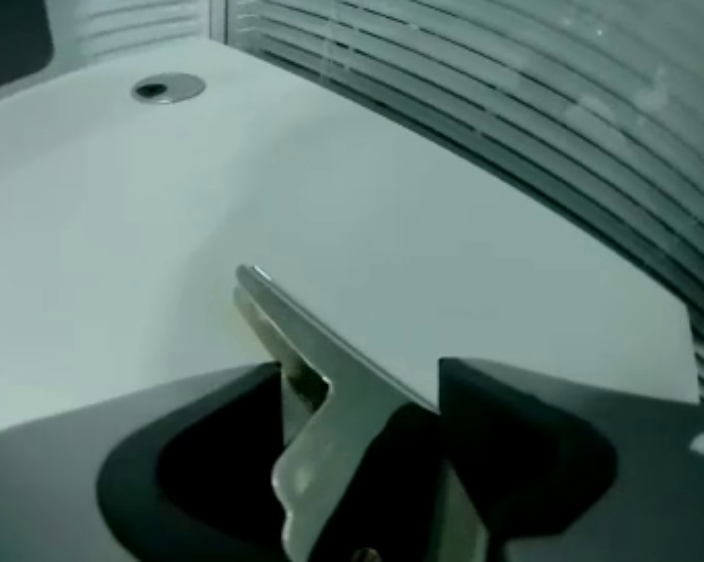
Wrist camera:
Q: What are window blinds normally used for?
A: Blocking light and giving privacy
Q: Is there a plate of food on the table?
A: No, there is no plate of food on the table.
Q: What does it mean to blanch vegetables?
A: Boil briefly, then chill in ice water
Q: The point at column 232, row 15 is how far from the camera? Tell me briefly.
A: Depth: 311 mm.
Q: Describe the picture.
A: A robot gripper holds a metal tool with dark parts over a white table with a round grommet, next to slatted blinds.
